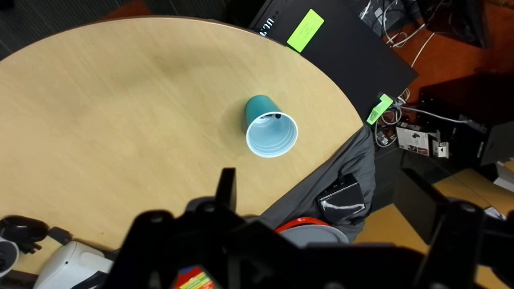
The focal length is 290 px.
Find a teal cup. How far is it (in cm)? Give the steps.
Pixel: (272, 129)
Opposite edges: (270, 99), (272, 157)
Span in the image = √((272 − 270)² + (157 − 99)²) = 58 px
True span ≈ 11.9 cm
Distance from the camera = focal length × true span ÷ span in the image = 290 × 11.9 ÷ 58 = 59.5 cm
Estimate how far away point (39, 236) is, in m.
0.653
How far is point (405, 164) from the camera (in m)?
1.922
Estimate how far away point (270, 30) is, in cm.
77.2
